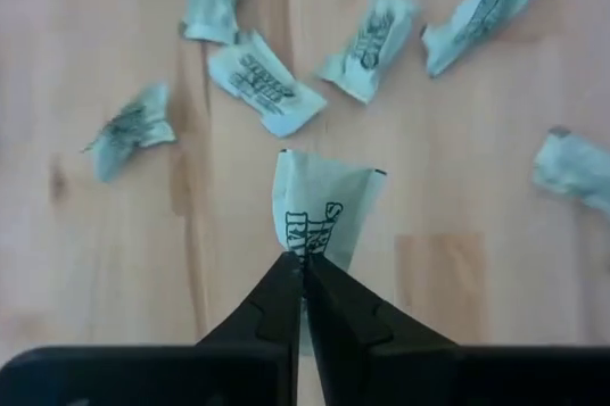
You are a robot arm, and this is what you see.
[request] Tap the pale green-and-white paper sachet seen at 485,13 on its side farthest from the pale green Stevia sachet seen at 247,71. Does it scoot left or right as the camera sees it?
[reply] left
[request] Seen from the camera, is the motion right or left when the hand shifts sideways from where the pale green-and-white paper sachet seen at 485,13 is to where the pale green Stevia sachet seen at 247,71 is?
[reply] left
